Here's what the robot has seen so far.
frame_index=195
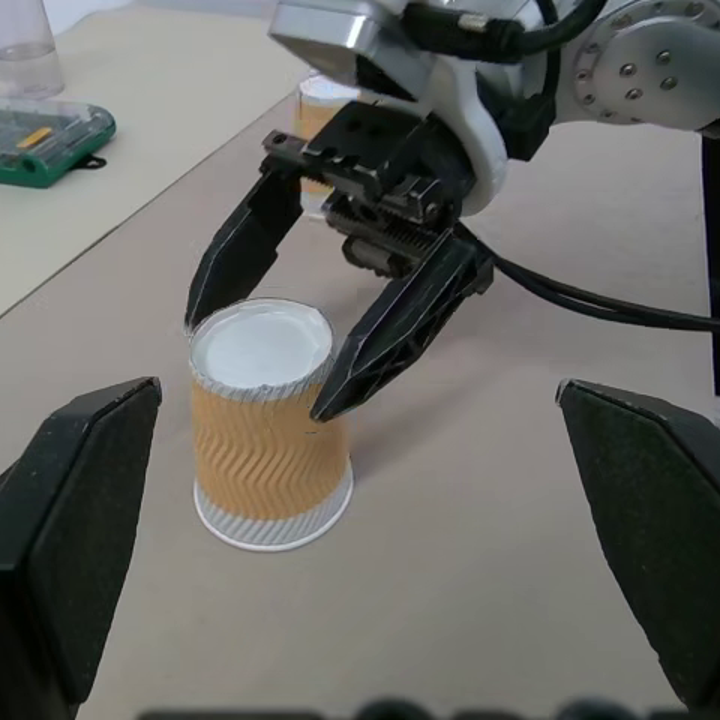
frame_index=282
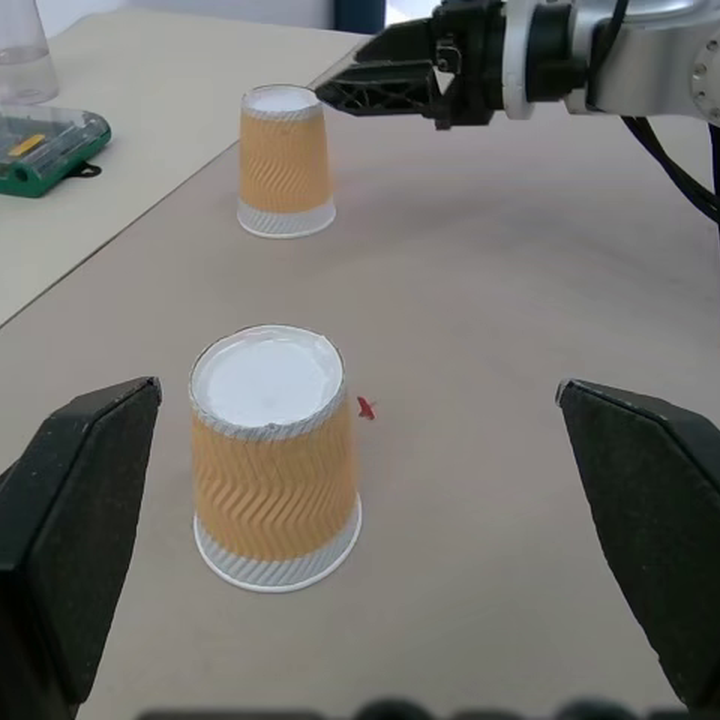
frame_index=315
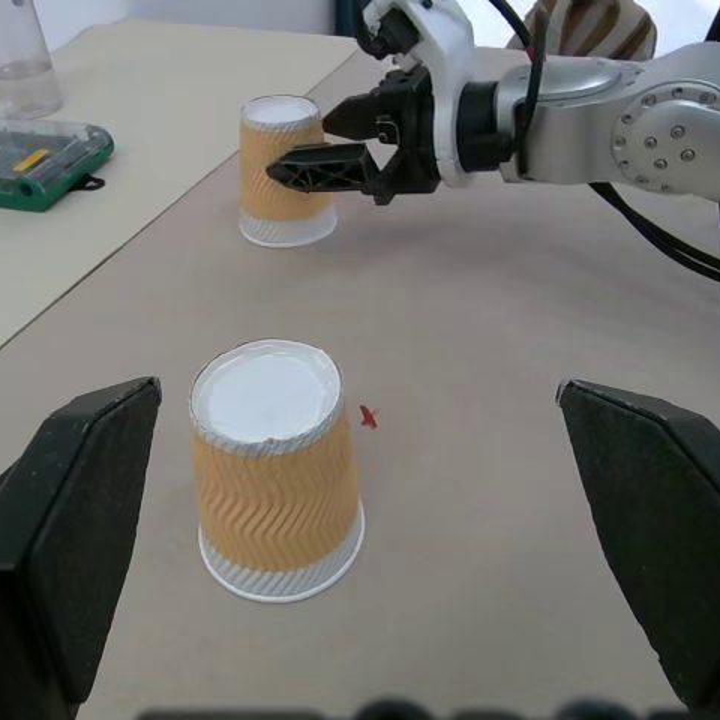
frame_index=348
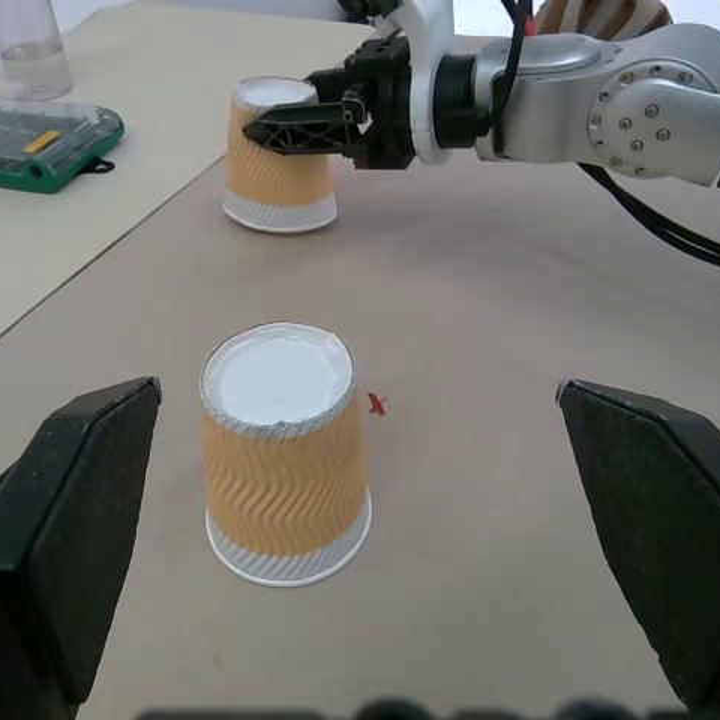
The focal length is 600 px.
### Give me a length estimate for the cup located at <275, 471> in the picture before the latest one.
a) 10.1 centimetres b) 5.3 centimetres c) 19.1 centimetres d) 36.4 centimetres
a

